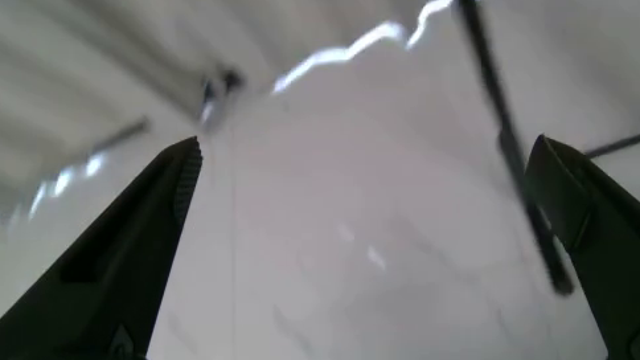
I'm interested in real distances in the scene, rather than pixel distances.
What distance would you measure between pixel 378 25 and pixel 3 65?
1.226m

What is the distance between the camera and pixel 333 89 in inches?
56.24

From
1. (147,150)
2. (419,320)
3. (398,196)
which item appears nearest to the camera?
(419,320)

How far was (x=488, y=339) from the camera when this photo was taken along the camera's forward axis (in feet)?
3.055

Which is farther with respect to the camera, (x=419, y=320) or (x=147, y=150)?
(x=147, y=150)

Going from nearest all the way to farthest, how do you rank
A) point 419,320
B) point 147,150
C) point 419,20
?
point 419,320
point 419,20
point 147,150

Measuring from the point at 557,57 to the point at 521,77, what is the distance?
10.1cm

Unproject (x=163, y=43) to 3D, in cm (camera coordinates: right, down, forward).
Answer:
(-49.7, -43.5, 135.9)

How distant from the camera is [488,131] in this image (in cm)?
111.9

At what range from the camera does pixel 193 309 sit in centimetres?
132.7

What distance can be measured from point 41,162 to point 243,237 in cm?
111.9

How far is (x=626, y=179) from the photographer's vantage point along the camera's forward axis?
92.1 centimetres

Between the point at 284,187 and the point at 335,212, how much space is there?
20.7 centimetres

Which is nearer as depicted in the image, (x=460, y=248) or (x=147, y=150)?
(x=460, y=248)

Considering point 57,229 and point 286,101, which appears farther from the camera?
point 57,229

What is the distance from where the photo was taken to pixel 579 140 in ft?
3.274

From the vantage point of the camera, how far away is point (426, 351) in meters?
0.980

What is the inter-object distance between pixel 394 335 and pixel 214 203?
0.750m

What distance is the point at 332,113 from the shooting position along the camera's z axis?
1.392 metres

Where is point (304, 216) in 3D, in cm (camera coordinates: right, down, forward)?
(-4.4, 10.7, 128.3)

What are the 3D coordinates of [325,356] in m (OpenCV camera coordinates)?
(0.015, 0.436, 1.082)

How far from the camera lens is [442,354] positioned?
96.4cm

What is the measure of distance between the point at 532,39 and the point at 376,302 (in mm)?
832
